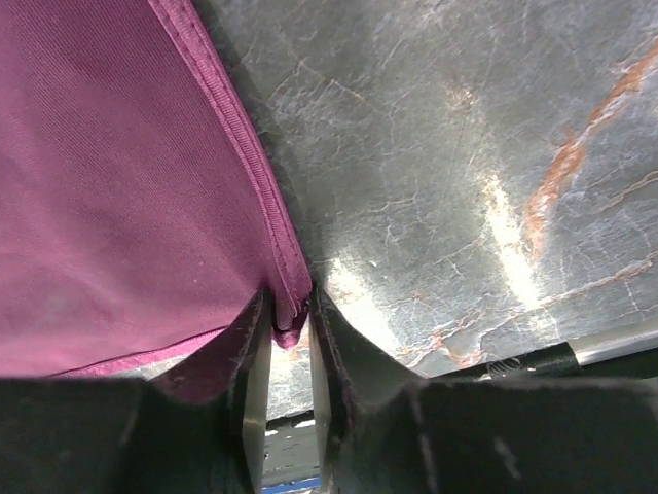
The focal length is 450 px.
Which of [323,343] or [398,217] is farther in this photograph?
[398,217]

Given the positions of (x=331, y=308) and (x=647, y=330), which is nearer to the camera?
(x=331, y=308)

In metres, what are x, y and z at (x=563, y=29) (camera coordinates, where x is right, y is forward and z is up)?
(0.050, 0.099, 0.047)

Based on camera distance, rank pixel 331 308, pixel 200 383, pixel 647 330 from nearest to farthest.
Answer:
pixel 200 383
pixel 331 308
pixel 647 330

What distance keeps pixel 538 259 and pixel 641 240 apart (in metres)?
0.029

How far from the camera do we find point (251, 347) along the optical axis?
0.094 metres

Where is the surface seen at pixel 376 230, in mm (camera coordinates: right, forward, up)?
(14, 133, 5)

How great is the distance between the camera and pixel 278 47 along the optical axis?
9.7 cm

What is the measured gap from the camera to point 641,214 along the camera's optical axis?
0.134 meters

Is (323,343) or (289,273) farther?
(289,273)

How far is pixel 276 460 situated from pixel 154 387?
227 mm

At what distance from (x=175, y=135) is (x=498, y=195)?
0.088m

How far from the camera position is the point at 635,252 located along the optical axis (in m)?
0.144

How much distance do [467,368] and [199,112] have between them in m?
0.143

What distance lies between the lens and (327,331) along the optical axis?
0.341 feet

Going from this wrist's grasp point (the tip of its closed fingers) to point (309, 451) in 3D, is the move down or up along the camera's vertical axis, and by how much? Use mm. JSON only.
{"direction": "down", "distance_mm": 88}

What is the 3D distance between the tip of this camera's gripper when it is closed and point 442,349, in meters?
0.066

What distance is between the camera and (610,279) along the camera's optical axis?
15.2cm

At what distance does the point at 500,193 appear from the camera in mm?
127

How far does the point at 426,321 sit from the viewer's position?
16.2 cm

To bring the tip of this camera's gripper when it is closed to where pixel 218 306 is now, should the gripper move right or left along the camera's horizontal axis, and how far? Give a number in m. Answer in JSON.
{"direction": "left", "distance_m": 0.024}

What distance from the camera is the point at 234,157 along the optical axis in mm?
112

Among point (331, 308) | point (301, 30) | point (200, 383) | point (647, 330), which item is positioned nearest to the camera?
point (200, 383)

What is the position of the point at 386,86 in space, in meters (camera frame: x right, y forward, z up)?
(0.013, 0.105, 0.037)

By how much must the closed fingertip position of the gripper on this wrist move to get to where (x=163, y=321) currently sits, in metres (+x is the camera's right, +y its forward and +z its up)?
(-0.045, 0.004, -0.009)

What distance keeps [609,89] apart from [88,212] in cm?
13.6

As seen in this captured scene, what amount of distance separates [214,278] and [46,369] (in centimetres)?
9.1
